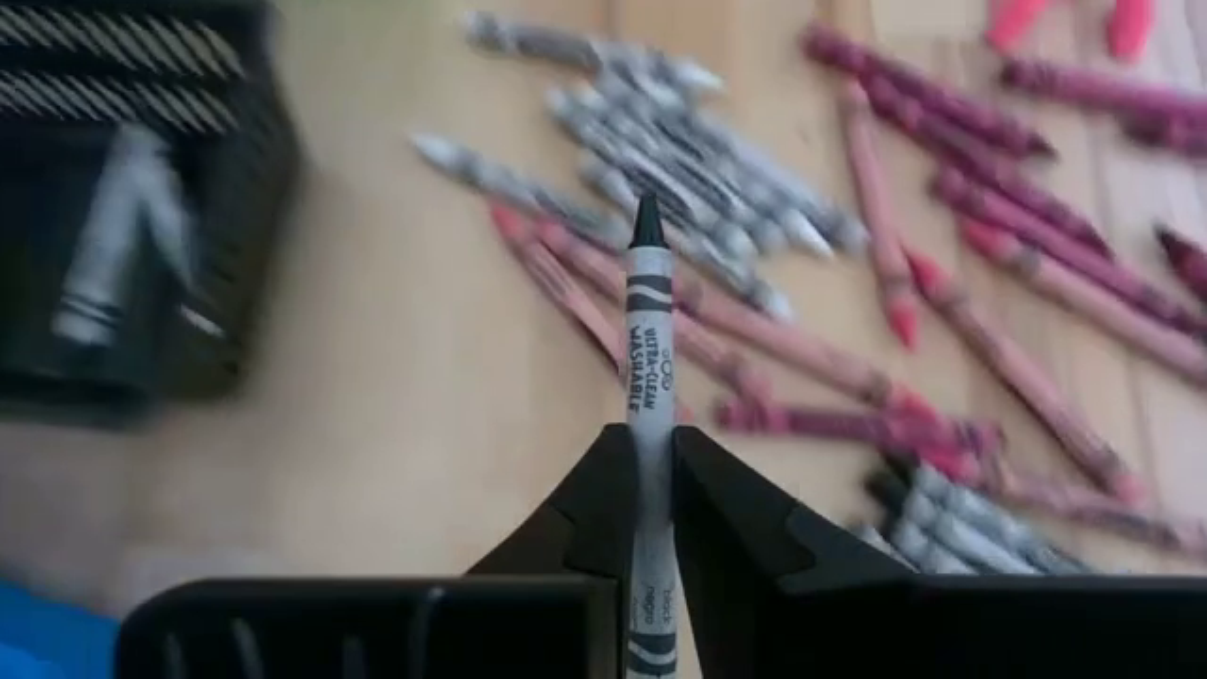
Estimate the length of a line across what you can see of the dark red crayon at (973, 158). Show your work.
Physical span: about 9.1 cm
Edges: (866, 87), (1109, 249)
Apparent span = sqrt((1109 - 866)^2 + (249 - 87)^2) = 292 px
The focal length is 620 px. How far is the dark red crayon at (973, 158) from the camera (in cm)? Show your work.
Depth = focal length * physical span / apparent span = 620 * 9.1 / 292 = 19.3 cm
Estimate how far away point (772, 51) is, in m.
0.214
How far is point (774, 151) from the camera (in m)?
0.203
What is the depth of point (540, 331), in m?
0.185
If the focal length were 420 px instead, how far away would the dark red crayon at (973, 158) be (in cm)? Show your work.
Depth = focal length * physical span / apparent span = 420 * 9.1 / 292 = 13.1 cm
